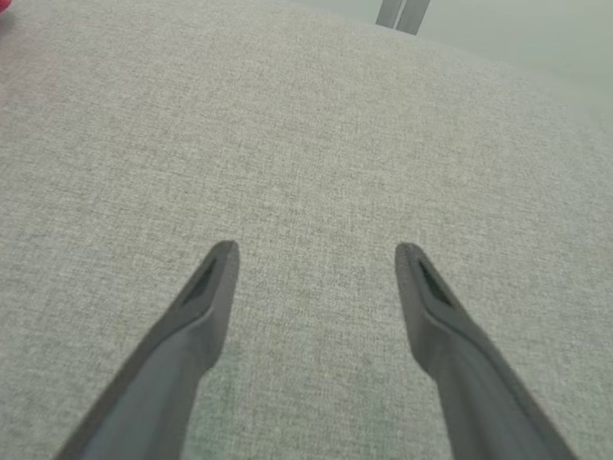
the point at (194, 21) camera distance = 27.5 centimeters
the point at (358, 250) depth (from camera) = 16.7 centimeters
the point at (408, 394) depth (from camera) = 13.5 centimeters
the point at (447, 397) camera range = 7.4 centimeters
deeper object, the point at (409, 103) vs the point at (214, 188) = The point at (409, 103)
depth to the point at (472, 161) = 22.6 centimeters
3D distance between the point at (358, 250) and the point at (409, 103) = 13.5 centimeters
